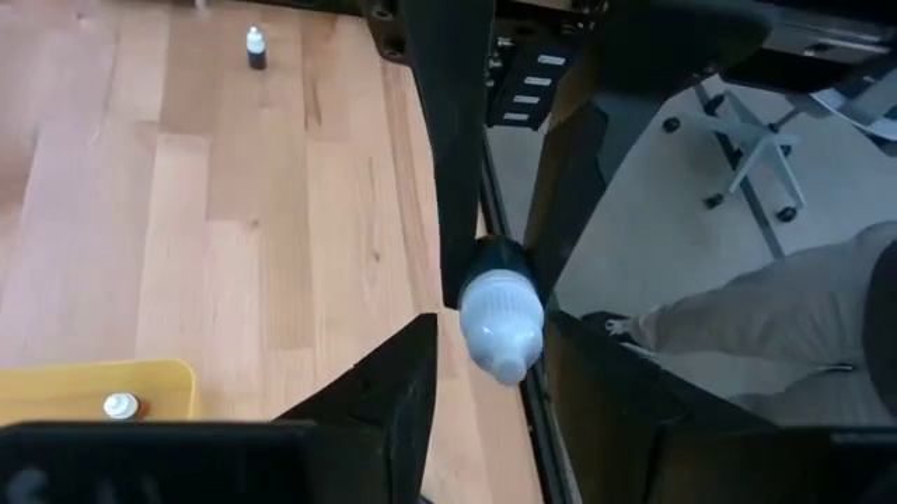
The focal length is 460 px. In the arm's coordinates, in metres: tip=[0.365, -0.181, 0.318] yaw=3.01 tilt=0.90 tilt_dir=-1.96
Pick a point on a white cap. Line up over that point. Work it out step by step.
White cap: at (499, 314)
Spot straight below the gripper: (494, 335)
Offset right in the image ≈ -0.007 m
Offset up in the image ≈ -0.002 m
Image right, in the arm's axes = (cos(yaw), sin(yaw)) = (cos(3.01), sin(3.01)) = (-0.991, 0.131)
Image up, in the arm's axes = (-sin(yaw), cos(yaw)) = (-0.131, -0.991)
Move = offset right × image right + offset up × image up = -0.007 × (-0.991, 0.131) + (-0.002) × (-0.131, -0.991) = (0.007, 0.001) m
Target = tip + move = (0.365, -0.181) + (0.007, 0.001) = (0.372, -0.180) m
Distance to move = √(0.007² + 0.001²) = 0.007 m
Lined up already (within 0.02 m)? 0.007 < 0.02, so yes
